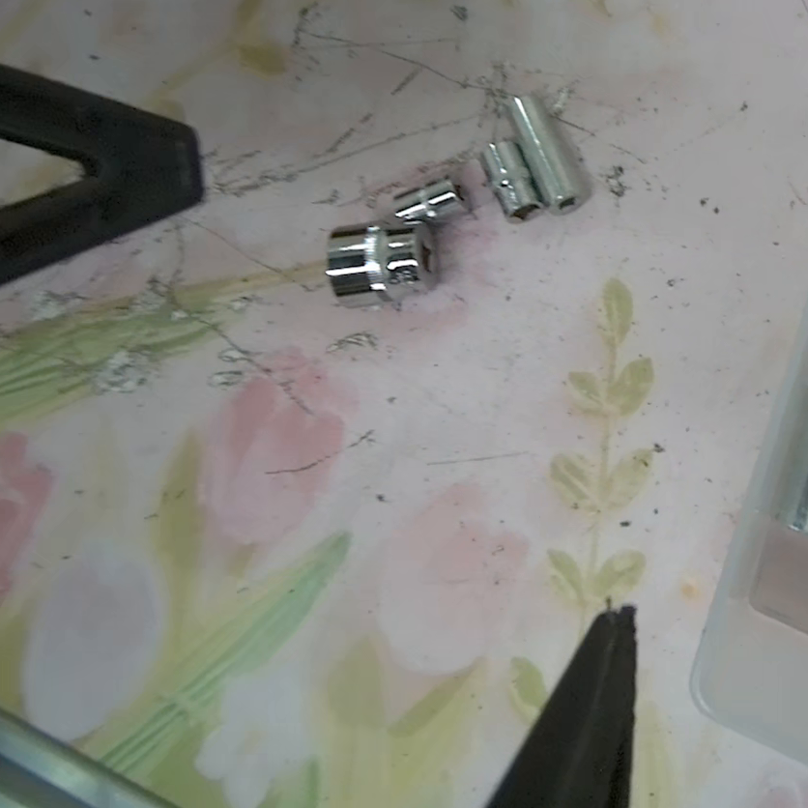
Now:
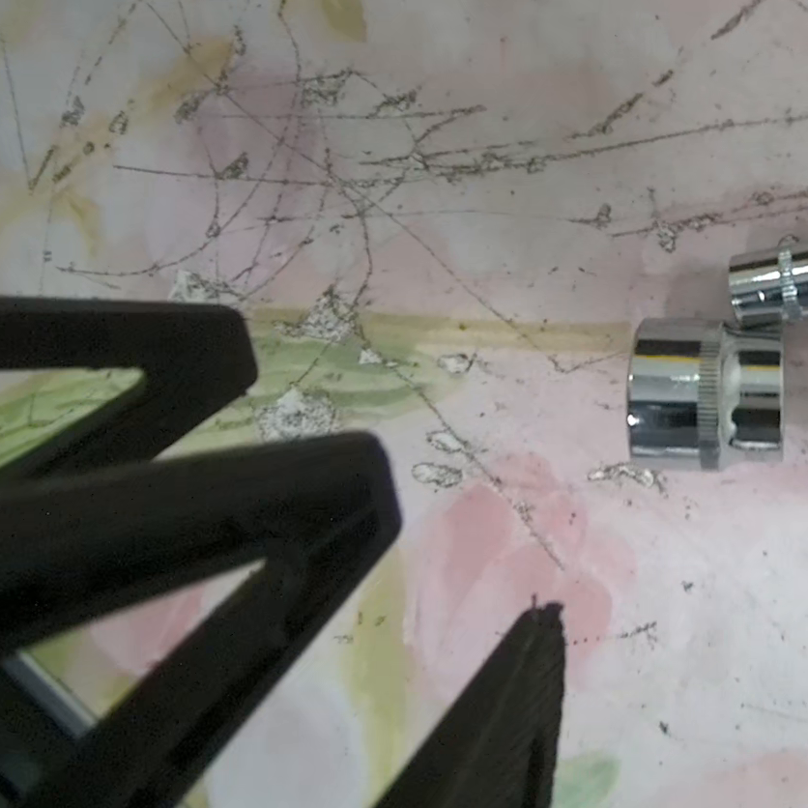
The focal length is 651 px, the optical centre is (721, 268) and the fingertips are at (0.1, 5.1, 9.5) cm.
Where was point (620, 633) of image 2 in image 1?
[350, 444]
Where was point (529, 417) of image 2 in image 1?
[289, 324]
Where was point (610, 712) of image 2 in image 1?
[345, 500]
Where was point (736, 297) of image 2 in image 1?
[397, 210]
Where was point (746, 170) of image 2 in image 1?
[413, 156]
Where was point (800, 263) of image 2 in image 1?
[430, 187]
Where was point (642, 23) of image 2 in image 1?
[353, 93]
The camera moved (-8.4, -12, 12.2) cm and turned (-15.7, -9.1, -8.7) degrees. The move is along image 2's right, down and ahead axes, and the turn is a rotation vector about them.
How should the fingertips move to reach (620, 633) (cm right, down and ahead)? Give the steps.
In image 1: (350, 444)
Lens distortion: small
Without the rotation = (350, 444) rotated by (15.7, 9.1, 8.7) degrees = (476, 211)
Disparity in y = 211 - 633 = -422 px
Pixels from centre = 211 - 268 = -57 px
Depth = (focal length * move down - pixels from centre * move ahead) / disparity = (651 * (-12) - (-57) * 12.2) / (-422) = (-7812 - (-695.4)) / (-422) = -7116.6 / (-422) = 16.9 cm
Right of the camera ≈ -2.6 cm
Down from the camera ≈ 8.8 cm
Offset = (right, down, depth) - fingertips = (-2.6, 8.8, 16.9) - (0.1, 5.1, 9.5) = (-2.7, 3.7, 7.4) cm
Would the fingertips close on that exact spot? no
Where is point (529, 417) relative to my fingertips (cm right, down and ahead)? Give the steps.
In image 1: (289, 324)
Lens distortion: small
Without the rotation = (289, 324) rotated by (15.7, 9.1, 8.7) degrees = (426, 92)
Disparity in y = 92 - 417 = -325 px
Pixels from centre = 92 - 268 = -176 px
Depth = (focal length * move down - pixels from centre * move ahead) / disparity = (651 * (-12) - (-176) * 12.2) / (-325) = (-7812 - (-2147.2)) / (-325) = -5664.8 / (-325) = 17.4 cm
Right of the camera ≈ -5.1 cm
Down from the camera ≈ 3.7 cm
Offset = (right, down, depth) - fingertips = (-5.1, 3.7, 17.4) - (0.1, 5.1, 9.5) = (-5.2, -1.4, 7.9) cm
Would the fingertips close on that exact spot? no
